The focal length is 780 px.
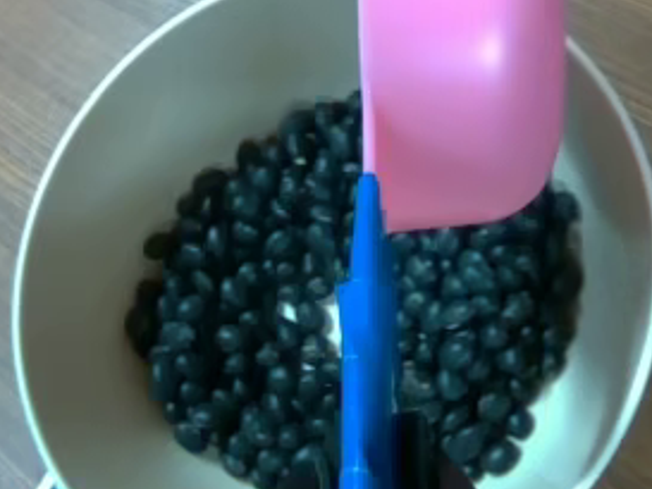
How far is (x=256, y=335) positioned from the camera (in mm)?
246

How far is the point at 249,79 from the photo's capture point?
250 mm

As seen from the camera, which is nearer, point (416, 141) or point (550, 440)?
point (416, 141)

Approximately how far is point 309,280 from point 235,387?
40 millimetres

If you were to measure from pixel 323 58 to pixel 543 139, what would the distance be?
0.125 meters

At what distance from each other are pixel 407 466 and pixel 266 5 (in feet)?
0.559

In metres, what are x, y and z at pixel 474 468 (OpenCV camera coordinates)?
(0.043, 0.064, 0.220)

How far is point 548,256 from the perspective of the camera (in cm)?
21.9

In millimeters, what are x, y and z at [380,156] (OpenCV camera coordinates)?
(10, -15, 134)

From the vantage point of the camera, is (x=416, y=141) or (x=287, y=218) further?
(x=287, y=218)

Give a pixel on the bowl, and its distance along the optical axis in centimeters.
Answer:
(70,339), 22.6 centimeters

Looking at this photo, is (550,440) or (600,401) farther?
(550,440)

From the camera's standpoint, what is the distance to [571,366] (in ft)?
0.712

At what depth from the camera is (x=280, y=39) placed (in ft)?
0.781

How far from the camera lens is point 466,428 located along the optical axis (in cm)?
21.8

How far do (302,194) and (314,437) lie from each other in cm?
7.5

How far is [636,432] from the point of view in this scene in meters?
0.248

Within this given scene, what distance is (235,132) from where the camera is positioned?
0.262m

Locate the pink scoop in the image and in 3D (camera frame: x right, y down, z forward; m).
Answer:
[459,41], at (0.022, -0.034, 0.127)
